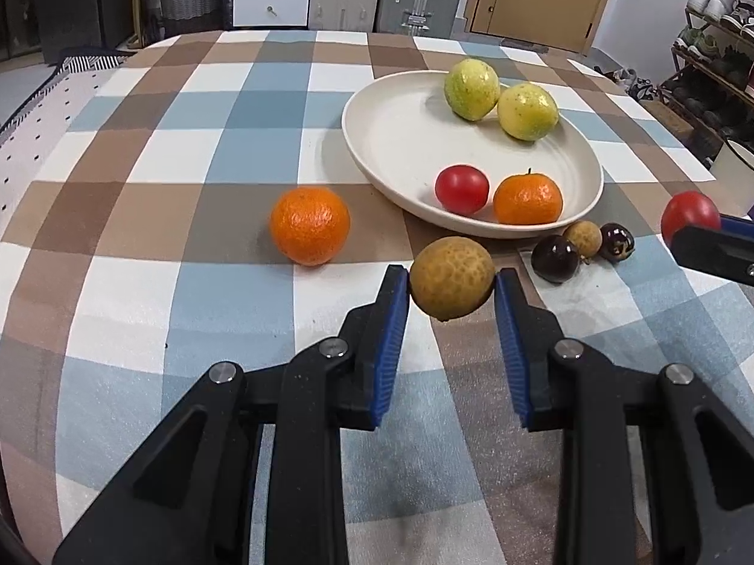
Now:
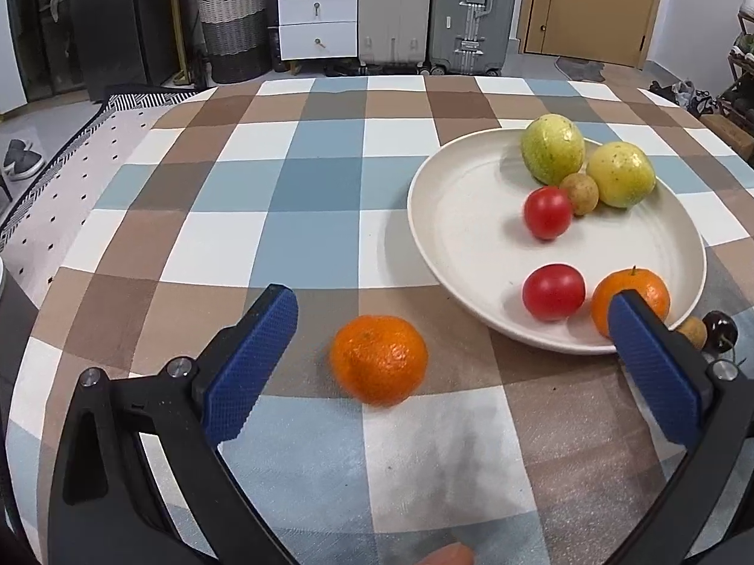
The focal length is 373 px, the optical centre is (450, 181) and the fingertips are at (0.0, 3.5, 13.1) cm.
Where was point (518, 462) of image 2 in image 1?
[426, 323]
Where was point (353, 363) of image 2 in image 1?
[286, 222]
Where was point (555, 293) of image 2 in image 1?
[463, 187]
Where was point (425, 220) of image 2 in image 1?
[357, 134]
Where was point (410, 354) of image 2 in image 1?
[334, 214]
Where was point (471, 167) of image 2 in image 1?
[400, 100]
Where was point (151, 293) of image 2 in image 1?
[118, 192]
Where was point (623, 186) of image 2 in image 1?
[526, 119]
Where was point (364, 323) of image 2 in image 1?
[299, 190]
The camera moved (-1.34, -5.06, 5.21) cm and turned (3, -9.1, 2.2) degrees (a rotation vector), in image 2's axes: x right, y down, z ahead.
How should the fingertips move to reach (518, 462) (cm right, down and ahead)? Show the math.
In image 1: (426, 323)
Lens distortion: too large to triangulate
Depth ~ 14.8 cm
Right of the camera ~ 3.5 cm
Down from the camera ~ 14.4 cm
From the fingertips = (right, down, depth) - fingertips = (3.5, 14.4, 14.8) - (0.0, 3.5, 13.1) = (3.5, 10.9, 1.7) cm
Between the fingers? no
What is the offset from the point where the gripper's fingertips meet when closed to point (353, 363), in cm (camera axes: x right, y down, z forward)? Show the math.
In image 1: (286, 222)
Lens distortion: too large to triangulate
Depth ~ 15.5 cm
Right of the camera ~ -4.6 cm
Down from the camera ~ 8.6 cm
From the fingertips = (right, down, depth) - fingertips = (-4.6, 8.6, 15.5) - (0.0, 3.5, 13.1) = (-4.6, 5.1, 2.4) cm
Between the fingers? no
